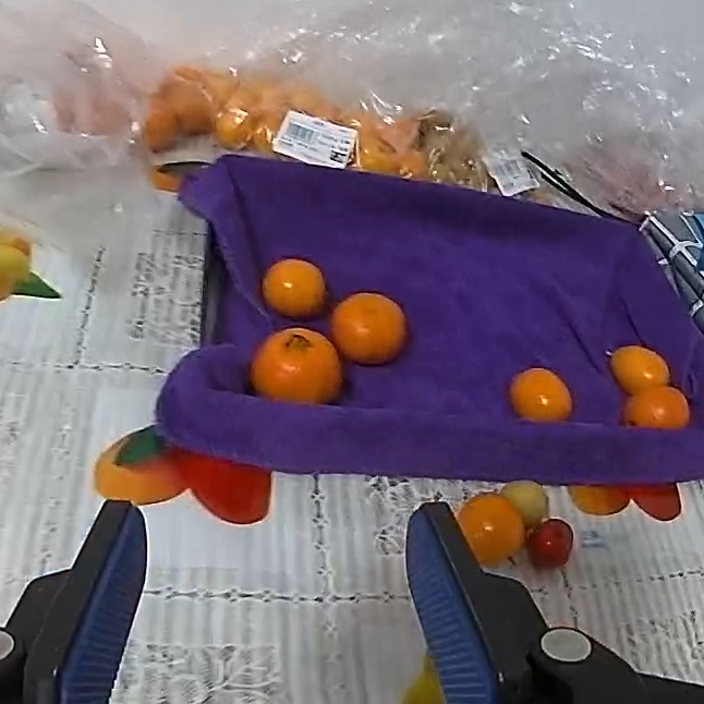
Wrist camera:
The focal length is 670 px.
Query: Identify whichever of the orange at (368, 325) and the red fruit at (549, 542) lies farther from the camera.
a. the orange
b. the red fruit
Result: a
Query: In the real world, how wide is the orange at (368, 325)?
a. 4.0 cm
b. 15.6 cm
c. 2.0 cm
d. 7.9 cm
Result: a
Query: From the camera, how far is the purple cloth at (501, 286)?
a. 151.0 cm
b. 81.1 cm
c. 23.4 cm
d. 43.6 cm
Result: d
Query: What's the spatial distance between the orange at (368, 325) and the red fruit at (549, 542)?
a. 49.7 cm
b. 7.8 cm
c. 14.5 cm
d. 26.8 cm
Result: c
